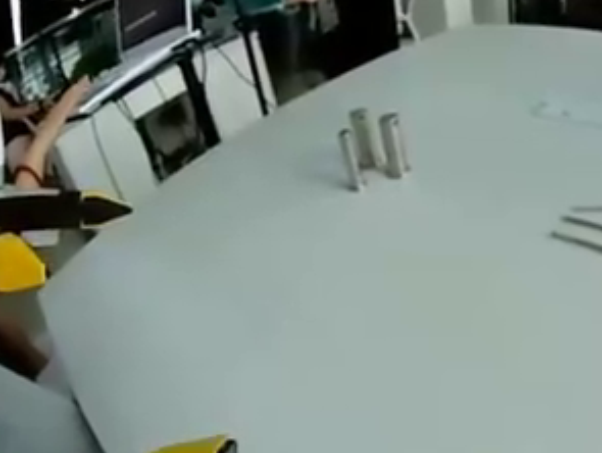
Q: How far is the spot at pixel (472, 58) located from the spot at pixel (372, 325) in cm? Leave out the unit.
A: 66.4
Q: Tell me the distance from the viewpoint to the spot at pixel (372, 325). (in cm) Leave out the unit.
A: 28.4
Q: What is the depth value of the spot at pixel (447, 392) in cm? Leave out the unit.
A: 22.1
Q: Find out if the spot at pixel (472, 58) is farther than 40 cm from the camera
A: Yes
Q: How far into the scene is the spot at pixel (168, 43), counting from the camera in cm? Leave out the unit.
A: 71.6
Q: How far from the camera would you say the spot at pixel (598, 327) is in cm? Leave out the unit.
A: 21.1
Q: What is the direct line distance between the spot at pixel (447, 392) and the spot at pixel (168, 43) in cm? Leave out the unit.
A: 73.0
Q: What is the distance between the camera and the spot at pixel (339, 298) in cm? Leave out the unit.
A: 31.7
